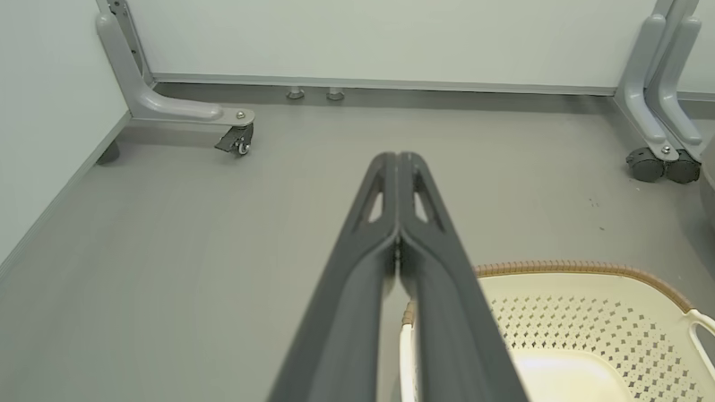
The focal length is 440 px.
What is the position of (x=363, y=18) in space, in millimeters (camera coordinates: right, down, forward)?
(11, -343, 801)

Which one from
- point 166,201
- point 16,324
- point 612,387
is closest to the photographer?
point 612,387

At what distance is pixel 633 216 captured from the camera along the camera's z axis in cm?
73.3

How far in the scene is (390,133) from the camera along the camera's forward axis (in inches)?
35.62

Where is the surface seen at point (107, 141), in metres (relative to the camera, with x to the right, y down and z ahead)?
(-0.425, -0.103, 0.759)

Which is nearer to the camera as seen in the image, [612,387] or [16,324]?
[612,387]

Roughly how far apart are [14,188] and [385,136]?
60.5cm

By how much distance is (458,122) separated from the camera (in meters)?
0.93

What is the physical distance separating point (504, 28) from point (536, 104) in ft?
0.81

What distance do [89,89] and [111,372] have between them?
42.8 centimetres

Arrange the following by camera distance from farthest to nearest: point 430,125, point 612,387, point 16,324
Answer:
point 430,125
point 16,324
point 612,387

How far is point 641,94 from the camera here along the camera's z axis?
84.3 centimetres

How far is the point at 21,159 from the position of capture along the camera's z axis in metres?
0.58

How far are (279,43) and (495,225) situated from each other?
0.53m

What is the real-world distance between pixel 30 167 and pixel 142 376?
314 millimetres

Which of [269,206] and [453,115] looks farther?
[453,115]

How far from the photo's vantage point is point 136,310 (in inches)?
24.97

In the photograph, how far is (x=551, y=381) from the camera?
1.786 feet

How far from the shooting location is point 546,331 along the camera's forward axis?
0.55m

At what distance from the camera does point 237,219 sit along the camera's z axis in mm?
746

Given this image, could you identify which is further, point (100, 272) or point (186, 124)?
point (186, 124)

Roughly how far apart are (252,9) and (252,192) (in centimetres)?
34.2

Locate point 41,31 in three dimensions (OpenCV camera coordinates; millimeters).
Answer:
(-425, -228, 589)
